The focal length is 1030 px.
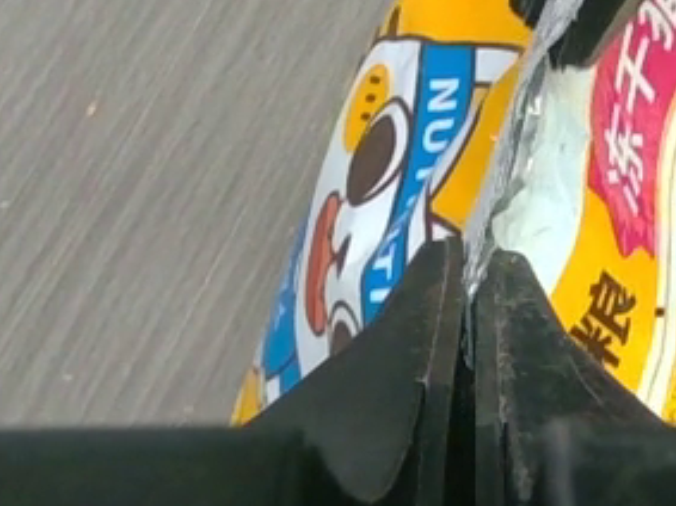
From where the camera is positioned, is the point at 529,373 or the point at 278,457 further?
the point at 529,373

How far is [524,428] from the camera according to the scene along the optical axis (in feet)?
0.264

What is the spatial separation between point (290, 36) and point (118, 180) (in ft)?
0.329

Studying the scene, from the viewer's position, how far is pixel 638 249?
0.186 meters

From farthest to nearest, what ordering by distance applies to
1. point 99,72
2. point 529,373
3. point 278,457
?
point 99,72 > point 529,373 > point 278,457

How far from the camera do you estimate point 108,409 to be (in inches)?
17.37

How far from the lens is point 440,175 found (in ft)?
0.683

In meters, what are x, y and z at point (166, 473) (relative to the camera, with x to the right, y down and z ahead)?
(-0.005, 0.007, 0.035)

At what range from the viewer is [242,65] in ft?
1.574

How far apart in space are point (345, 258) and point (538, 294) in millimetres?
111

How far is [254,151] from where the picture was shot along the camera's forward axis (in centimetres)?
46.4

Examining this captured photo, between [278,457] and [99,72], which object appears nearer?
[278,457]

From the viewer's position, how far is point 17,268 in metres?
0.472

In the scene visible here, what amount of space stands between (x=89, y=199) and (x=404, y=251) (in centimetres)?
29.7

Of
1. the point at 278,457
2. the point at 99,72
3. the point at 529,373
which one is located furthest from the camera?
the point at 99,72

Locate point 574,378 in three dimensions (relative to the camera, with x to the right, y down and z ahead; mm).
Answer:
(21, 11, 92)

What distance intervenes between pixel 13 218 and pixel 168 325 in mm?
93

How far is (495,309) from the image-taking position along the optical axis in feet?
0.369

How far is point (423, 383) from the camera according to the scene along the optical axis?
3.66 inches

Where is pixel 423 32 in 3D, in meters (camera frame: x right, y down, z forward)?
(0.019, -0.050, 0.229)

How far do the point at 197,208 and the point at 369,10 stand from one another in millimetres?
120

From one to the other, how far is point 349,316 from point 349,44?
274mm
